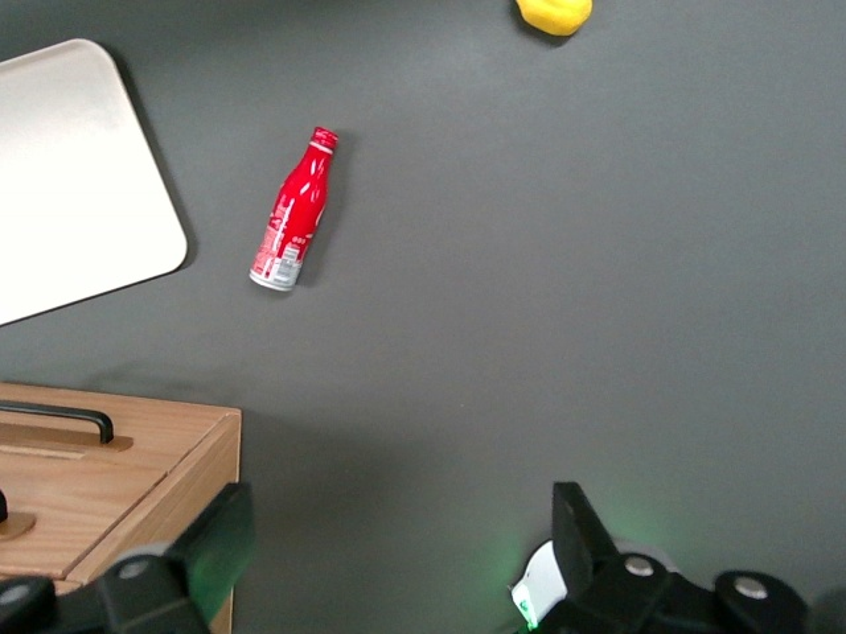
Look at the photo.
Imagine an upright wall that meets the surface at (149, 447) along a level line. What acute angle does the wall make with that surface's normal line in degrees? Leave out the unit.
88

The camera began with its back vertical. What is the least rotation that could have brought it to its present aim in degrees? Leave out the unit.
78

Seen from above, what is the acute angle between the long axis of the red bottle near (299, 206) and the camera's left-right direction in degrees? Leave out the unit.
67

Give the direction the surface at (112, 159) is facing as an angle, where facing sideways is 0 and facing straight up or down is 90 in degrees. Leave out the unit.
89

